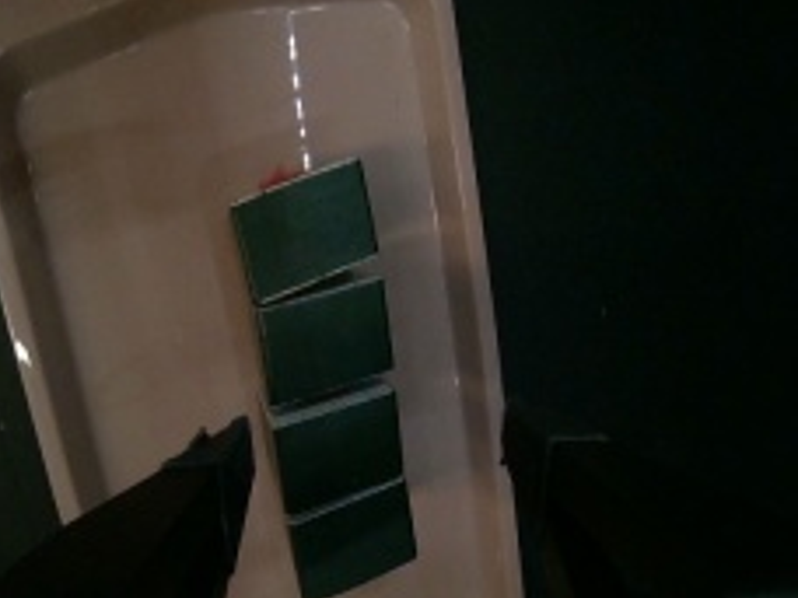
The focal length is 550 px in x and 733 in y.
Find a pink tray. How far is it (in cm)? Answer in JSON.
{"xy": [113, 138], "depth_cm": 17.1}
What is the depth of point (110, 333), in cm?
17.9
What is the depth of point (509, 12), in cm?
19.1
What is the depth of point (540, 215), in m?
0.206
